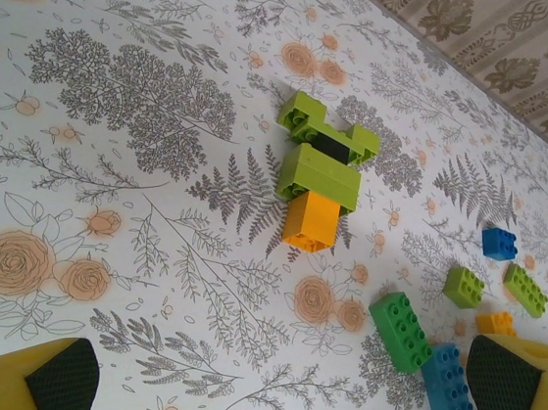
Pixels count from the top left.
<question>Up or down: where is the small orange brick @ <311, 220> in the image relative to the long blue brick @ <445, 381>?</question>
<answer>up</answer>
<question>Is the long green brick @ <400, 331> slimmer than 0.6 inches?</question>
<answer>Nope.</answer>
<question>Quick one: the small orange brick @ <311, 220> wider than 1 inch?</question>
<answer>Yep.</answer>
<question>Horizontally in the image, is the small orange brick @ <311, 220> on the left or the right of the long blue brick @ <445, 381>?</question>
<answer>left</answer>
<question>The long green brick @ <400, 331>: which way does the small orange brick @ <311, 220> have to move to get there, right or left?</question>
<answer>right</answer>
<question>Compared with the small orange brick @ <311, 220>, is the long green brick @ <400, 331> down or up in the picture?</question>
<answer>down</answer>
